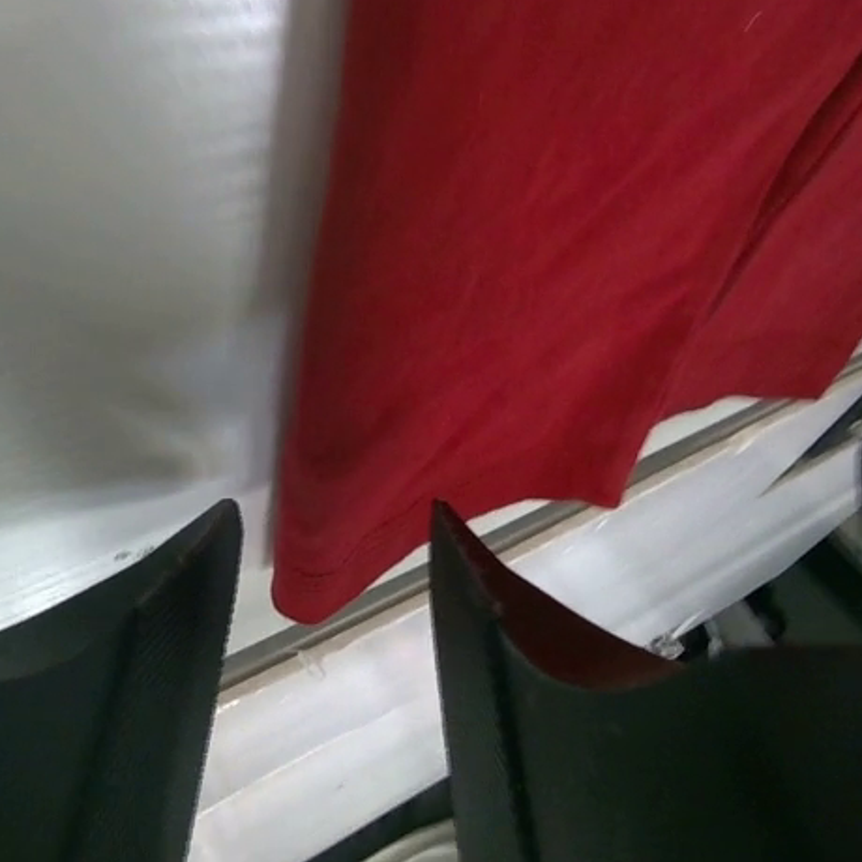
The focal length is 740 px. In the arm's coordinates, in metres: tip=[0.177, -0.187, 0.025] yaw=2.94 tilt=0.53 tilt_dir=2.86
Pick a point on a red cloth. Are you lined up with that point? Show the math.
Red cloth: at (566, 145)
Where the gripper would land: (300, 464)
Offset right in the image ≈ 0.053 m
Offset up in the image ≈ 0.060 m
Image right, in the arm's axes = (cos(yaw), sin(yaw)) = (cos(2.94), sin(2.94)) = (-0.980, 0.200)
Image up, in the arm's axes = (-sin(yaw), cos(yaw)) = (-0.200, -0.980)
Move = offset right · image right + offset up · image up = 0.053 · (-0.980, 0.200) + 0.060 · (-0.200, -0.980) = (-0.064, -0.048) m
Target = tip + move = (0.177, -0.187) + (-0.064, -0.048) = (0.113, -0.235) m
Length of the move = √((-0.064)² + (-0.048)²) = 0.080 m
Lined up (within 0.02 m)? 0.080 ≥ 0.02, so no
